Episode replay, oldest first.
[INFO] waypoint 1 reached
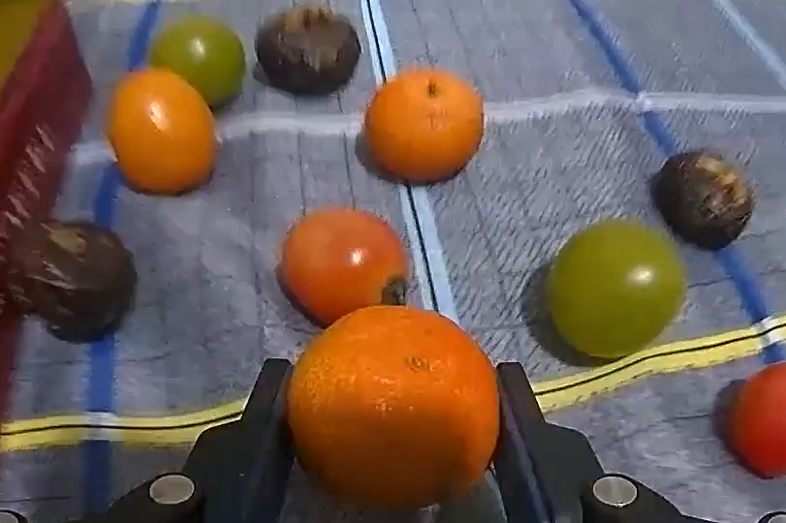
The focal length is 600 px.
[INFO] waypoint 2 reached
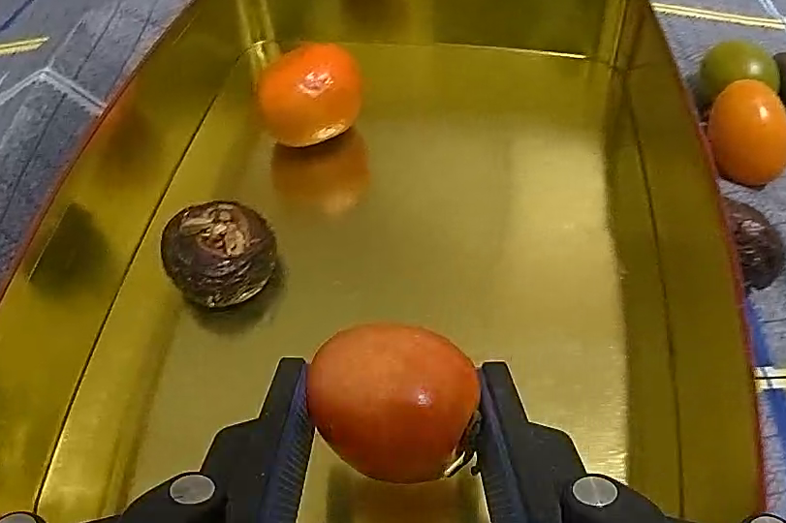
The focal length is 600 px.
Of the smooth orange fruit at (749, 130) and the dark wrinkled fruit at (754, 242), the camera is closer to the dark wrinkled fruit.
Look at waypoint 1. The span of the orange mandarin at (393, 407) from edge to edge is 3.7 cm.
